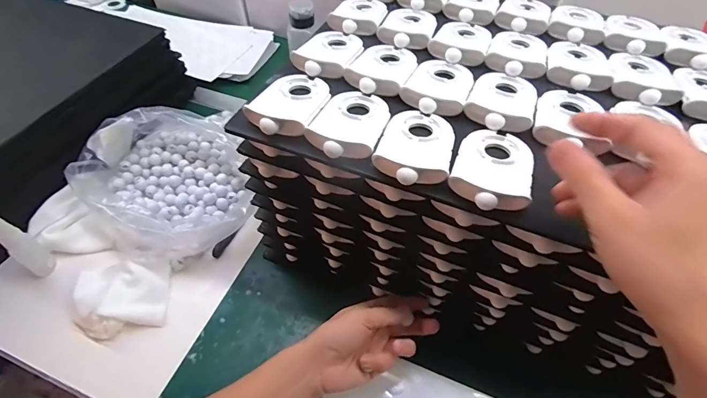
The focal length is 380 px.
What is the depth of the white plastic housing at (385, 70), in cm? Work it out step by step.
Edges: (344, 69), (415, 69)
Physical size ≈ 7.0 cm
Size in pixels = 415 - 344 = 71 px
Distance = focal length × physical size / size in pixels = 380 × 7.0 / 71 = 37.5 cm
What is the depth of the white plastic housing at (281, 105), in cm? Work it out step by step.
Edges: (261, 131), (324, 81)
Physical size ≈ 7.3 cm
Size in pixels = √((324 - 261)² + (131 - 81)²) = 80 px
Distance = focal length × physical size / size in pixels = 380 × 7.3 / 80 = 34.7 cm
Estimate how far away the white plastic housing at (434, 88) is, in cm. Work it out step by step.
Edges: (403, 85), (462, 110)
Physical size ≈ 6.1 cm
Size in pixels = √((462 - 403)² + (110 - 85)²) = 64 px
Distance = focal length × physical size / size in pixels = 380 × 6.1 / 64 = 36.2 cm
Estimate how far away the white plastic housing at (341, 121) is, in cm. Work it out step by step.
Edges: (308, 125), (386, 125)
Physical size ≈ 6.7 cm
Size in pixels = 386 - 308 = 78 px
Distance = focal length × physical size / size in pixels = 380 × 6.7 / 78 = 32.6 cm
